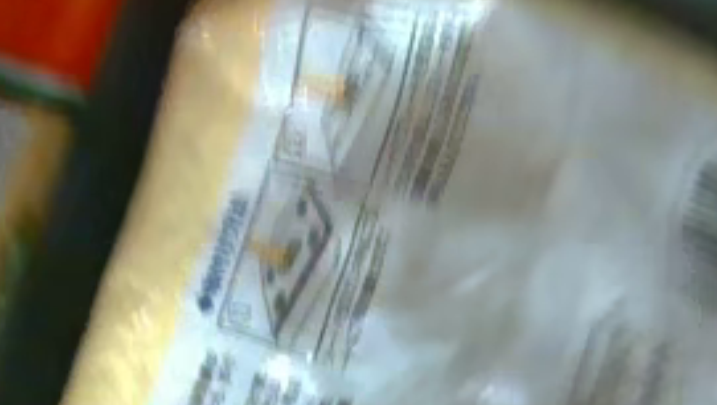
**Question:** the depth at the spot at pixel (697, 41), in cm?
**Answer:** 19.8 centimetres

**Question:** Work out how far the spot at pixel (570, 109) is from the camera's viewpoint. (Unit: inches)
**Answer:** 7.7 inches

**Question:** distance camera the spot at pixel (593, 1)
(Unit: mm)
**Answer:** 195 millimetres

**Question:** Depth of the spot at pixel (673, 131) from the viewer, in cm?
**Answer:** 20.2 centimetres

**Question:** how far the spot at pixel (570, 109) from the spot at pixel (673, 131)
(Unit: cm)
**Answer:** 2.5 centimetres

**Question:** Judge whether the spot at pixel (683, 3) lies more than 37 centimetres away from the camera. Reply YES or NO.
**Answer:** NO

